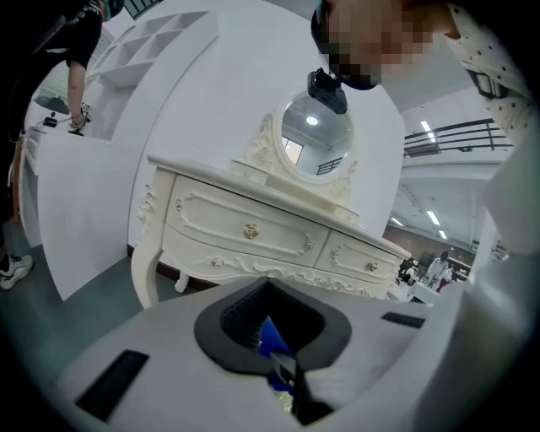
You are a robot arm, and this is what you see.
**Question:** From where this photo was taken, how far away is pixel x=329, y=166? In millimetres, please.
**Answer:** 693

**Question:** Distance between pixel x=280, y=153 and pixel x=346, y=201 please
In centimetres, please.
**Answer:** 48.3

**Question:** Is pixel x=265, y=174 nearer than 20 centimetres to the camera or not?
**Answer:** nope

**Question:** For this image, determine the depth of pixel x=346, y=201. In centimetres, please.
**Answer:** 70.8

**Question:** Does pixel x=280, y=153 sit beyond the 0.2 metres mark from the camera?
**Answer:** yep

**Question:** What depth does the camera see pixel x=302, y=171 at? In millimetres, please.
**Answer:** 648

